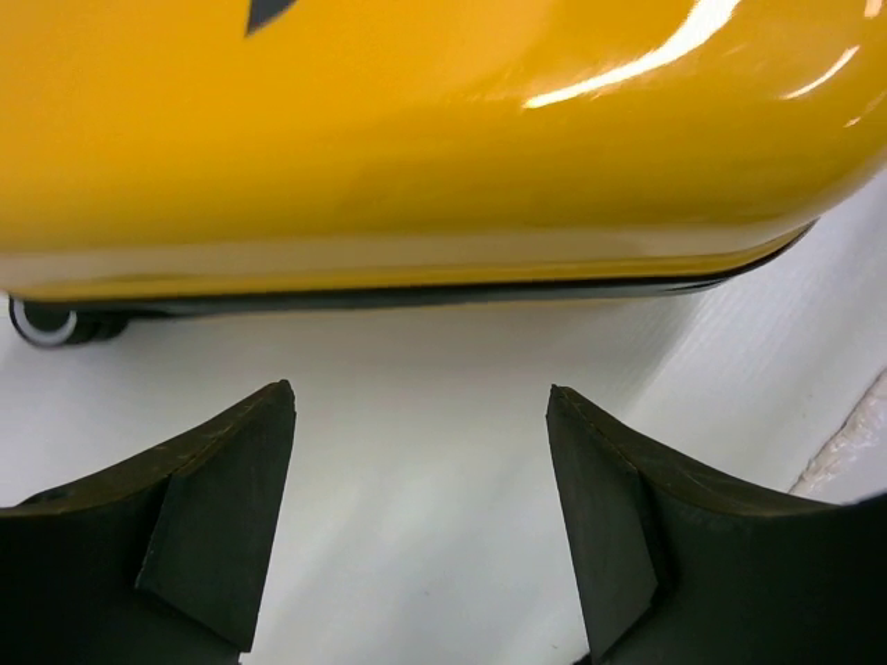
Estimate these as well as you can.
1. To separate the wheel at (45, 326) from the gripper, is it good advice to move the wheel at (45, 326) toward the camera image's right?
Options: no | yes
no
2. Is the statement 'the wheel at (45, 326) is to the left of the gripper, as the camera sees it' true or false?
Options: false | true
true
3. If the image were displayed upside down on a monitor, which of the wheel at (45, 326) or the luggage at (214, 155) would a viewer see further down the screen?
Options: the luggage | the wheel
the luggage
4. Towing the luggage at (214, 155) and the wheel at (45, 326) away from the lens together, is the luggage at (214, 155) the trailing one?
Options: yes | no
yes
